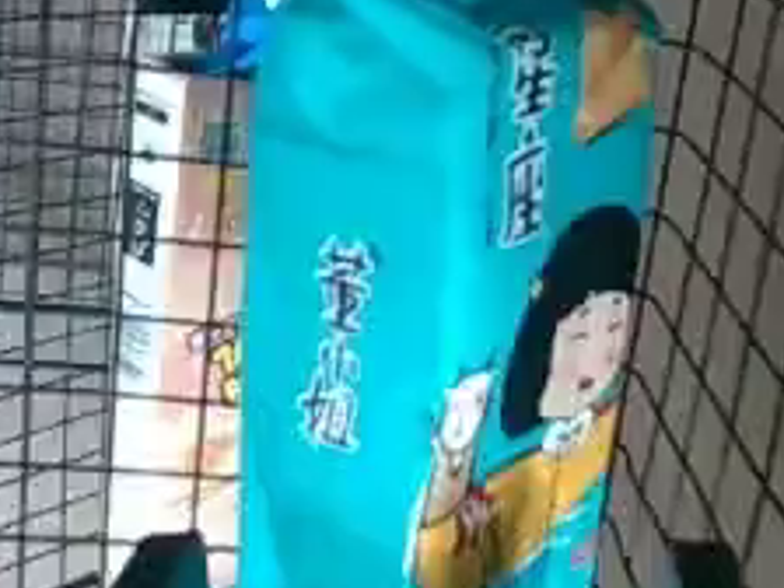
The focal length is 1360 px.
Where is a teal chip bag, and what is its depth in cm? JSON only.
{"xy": [449, 117], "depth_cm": 14.0}
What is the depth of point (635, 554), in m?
0.643
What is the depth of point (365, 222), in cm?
14.8
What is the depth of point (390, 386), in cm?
15.0
